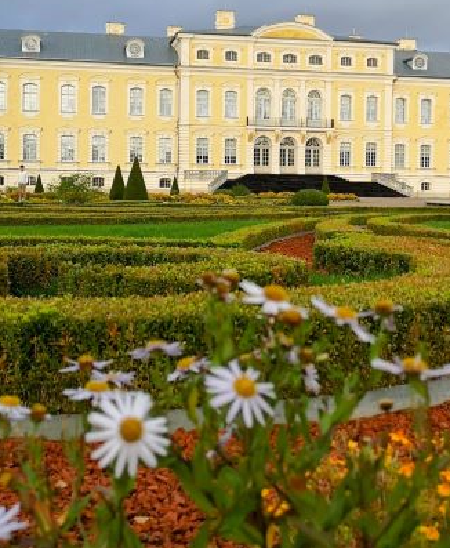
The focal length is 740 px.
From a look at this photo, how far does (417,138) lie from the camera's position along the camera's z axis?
47468mm

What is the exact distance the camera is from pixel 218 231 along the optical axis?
12573 millimetres

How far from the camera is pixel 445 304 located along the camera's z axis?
163 inches

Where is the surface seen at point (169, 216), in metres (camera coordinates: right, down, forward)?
(-1.17, -1.23, 15.48)

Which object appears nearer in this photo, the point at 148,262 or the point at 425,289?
the point at 425,289

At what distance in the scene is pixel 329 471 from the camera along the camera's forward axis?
7.99ft

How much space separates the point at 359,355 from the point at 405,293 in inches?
22.2

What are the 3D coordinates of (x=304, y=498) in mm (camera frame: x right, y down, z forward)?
(144, 404, 1354)

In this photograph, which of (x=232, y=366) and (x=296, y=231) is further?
(x=296, y=231)

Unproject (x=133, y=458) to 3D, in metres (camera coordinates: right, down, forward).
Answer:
(-0.14, 0.27, 1.12)

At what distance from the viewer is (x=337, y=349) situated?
3853 millimetres

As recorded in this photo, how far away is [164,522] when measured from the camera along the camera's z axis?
2841mm

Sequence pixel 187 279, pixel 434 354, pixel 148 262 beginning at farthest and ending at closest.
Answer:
pixel 148 262
pixel 187 279
pixel 434 354

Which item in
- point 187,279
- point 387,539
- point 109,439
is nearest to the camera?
point 109,439

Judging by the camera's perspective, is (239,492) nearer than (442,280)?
Yes

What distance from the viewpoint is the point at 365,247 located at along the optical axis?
7.42 m

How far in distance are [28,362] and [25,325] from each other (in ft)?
0.62

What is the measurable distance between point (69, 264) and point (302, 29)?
40.5 metres

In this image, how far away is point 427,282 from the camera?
4700 mm

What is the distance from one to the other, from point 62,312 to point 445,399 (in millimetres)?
2135

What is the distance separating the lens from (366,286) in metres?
4.60

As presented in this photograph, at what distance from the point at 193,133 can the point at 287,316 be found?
44.9m

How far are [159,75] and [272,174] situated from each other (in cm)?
933
